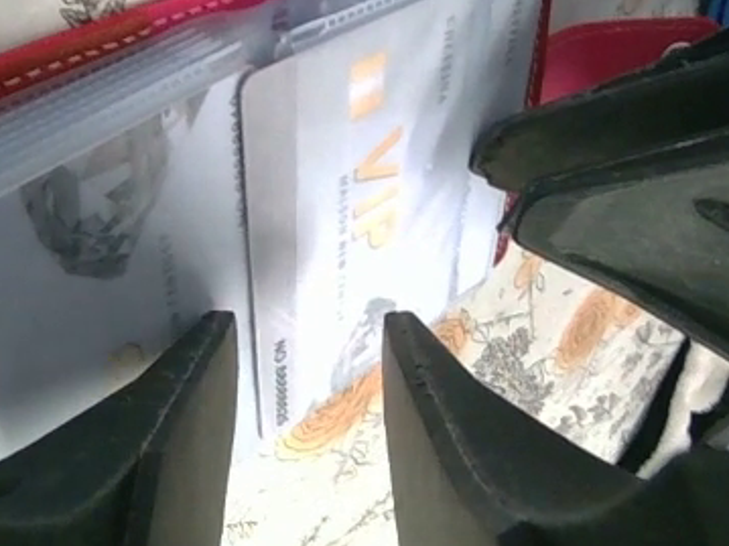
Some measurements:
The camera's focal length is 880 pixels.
From where the picture was taken, the spot at <61, 90> is about eleven centimetres away.
Of the spot at <652, 449> and the spot at <677, 492>, the more distant from the viewpoint is the spot at <652, 449>.
In this image, the depth of the spot at <368, 447> is roughly twenty-five centimetres.
Checking the spot at <681, 382> against the spot at <244, 236>, the one with less depth is the spot at <244, 236>.
Looking through the camera, the spot at <644, 163> is about sixteen centimetres away.
Going straight from the spot at <677, 492> to the spot at <368, 447> covers twenty-one centimetres.
As the crow flies, the spot at <644, 163> to the spot at <244, 236> is eight centimetres.
